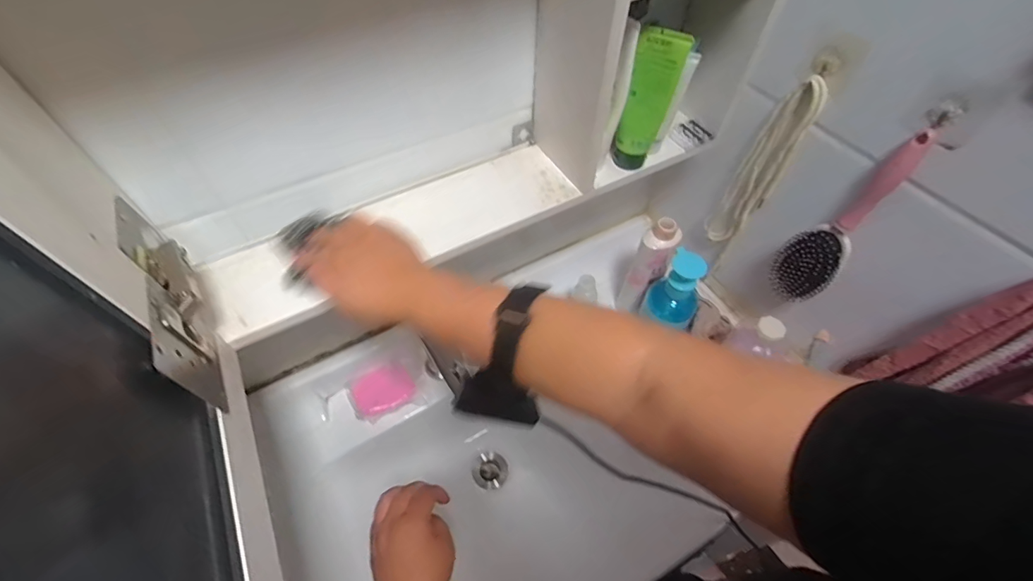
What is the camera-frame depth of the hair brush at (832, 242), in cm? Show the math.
Edges: (776, 294), (936, 133)
True span across the line of sight: about 26.0 cm
Apparent span = sqrt((936 - 776)^2 + (294 - 133)^2) = 227 px
Focal length: about 450 px
Distance = focal length * true span / apparent span = 450 * 26.0 / 227 = 51.5 cm
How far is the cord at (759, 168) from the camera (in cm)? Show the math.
Edges: (819, 75), (716, 241)
True span across the line of sight: about 25.8 cm
Apparent span = sqrt((819 - 716)^2 + (241 - 75)^2) = 195 px
Distance = focal length * true span / apparent span = 450 * 25.8 / 195 = 59.5 cm
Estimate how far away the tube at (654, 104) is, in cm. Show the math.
Edges: (671, 29), (624, 169)
True span across the line of sight: about 15.5 cm
Apparent span = sqrt((671 - 624)^2 + (169 - 29)^2) = 148 px
Distance = focal length * true span / apparent span = 450 * 15.5 / 148 = 47.1 cm
